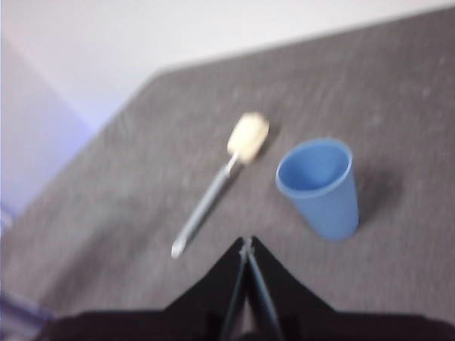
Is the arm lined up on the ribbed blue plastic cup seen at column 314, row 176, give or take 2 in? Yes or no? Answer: no
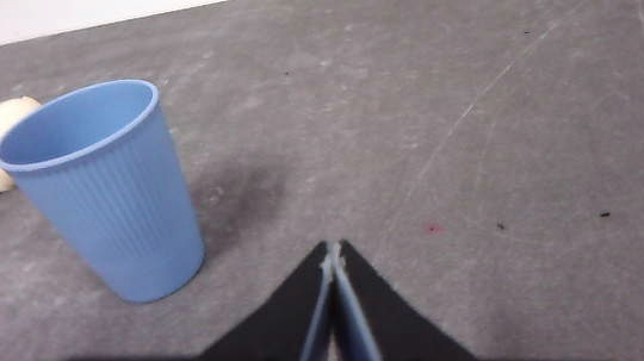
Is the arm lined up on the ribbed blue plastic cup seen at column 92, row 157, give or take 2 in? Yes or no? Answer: no
